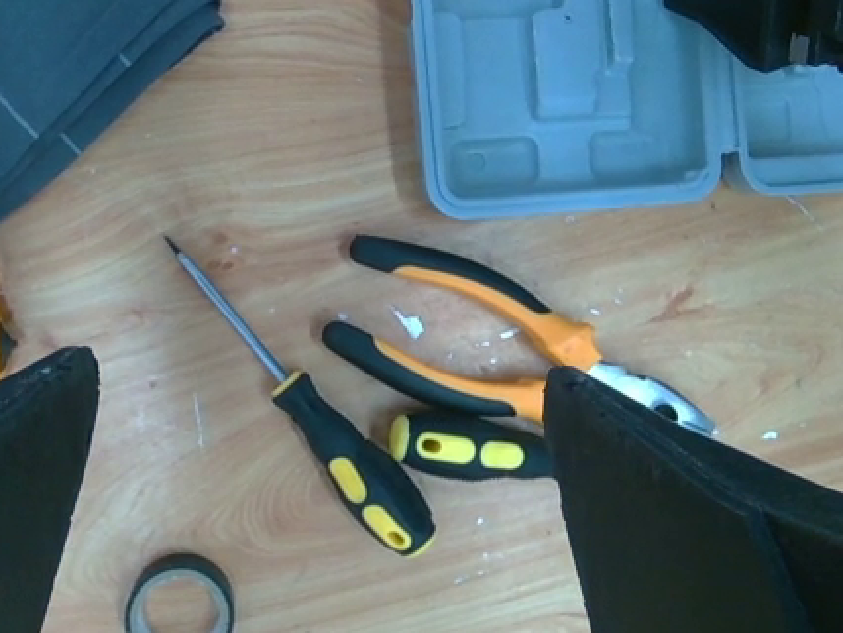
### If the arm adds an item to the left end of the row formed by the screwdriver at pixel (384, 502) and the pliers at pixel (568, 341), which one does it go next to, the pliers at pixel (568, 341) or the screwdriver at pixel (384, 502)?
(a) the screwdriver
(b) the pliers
a

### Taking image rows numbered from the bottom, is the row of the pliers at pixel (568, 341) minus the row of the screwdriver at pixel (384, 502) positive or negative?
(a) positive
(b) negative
a

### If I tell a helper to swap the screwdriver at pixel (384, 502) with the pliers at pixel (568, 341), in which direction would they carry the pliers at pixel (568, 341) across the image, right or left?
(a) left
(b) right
a

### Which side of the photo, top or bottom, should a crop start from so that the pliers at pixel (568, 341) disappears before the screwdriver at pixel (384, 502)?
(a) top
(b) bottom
a

